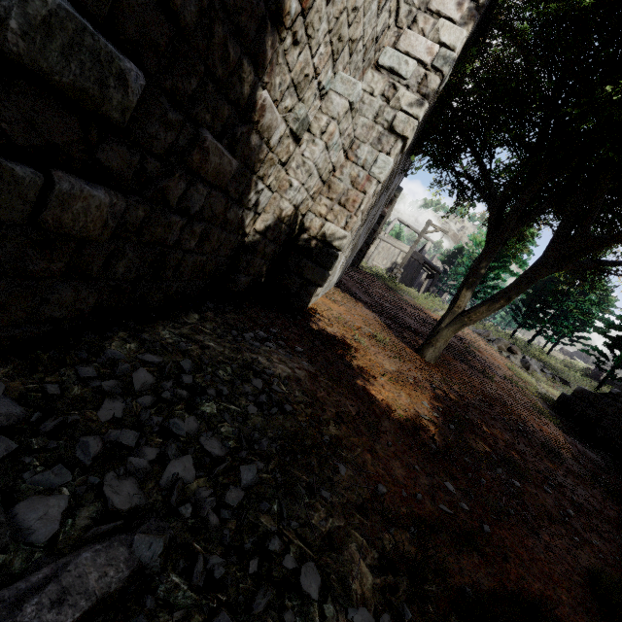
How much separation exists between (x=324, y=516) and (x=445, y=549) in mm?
1240

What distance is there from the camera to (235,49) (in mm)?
2760

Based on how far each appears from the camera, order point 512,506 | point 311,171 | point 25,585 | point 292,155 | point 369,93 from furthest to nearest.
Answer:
1. point 369,93
2. point 311,171
3. point 292,155
4. point 512,506
5. point 25,585

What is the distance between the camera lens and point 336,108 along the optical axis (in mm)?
4918

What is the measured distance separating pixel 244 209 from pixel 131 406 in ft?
9.97

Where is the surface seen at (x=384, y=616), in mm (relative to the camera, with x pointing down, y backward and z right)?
(1941, -1975, 466)

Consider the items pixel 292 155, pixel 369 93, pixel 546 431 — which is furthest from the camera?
pixel 546 431

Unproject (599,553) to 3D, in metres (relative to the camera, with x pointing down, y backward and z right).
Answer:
(3.04, -3.90, 3.61)

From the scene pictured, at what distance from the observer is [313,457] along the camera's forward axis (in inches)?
119

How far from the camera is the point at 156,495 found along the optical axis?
6.57 feet

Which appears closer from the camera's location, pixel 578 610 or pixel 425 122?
pixel 578 610

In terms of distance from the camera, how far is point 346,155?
6.20 meters

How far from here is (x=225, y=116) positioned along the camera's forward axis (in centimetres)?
313

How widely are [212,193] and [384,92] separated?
4.55 m

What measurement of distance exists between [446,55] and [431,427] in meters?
6.58

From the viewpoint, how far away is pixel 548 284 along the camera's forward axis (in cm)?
3047

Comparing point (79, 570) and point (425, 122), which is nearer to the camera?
point (79, 570)

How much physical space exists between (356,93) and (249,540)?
19.0ft

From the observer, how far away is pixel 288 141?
453cm

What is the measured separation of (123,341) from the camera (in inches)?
122

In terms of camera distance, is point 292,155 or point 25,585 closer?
point 25,585

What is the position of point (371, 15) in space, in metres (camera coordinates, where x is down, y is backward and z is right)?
(-4.55, -4.78, 0.93)

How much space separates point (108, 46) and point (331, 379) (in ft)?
12.8
